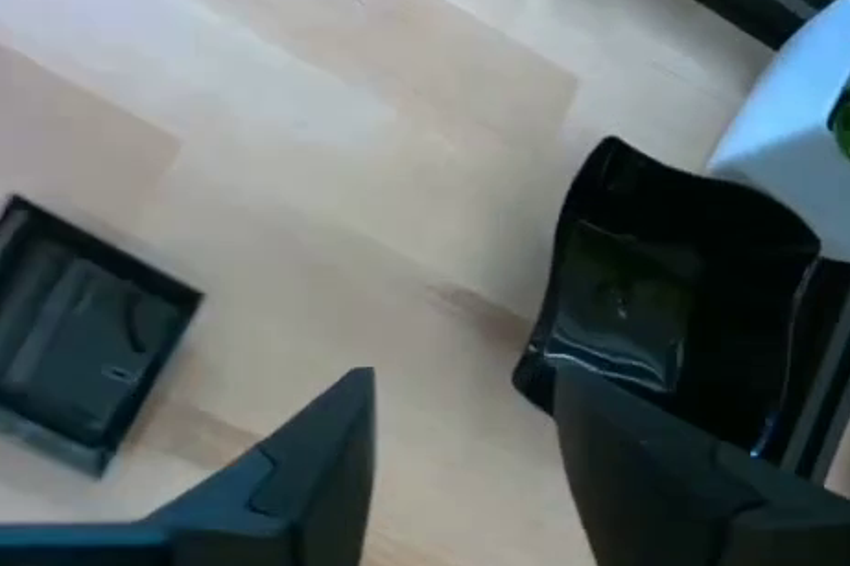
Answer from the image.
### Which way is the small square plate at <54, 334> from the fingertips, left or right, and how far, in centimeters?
left: 12.1 cm

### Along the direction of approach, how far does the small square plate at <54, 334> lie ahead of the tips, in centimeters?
6.7 cm

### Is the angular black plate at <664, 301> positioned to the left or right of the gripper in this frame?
right

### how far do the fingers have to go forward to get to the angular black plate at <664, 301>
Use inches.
4.3 in

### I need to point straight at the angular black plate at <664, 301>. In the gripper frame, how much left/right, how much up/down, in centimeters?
right: 7.8 cm; down: 2.3 cm

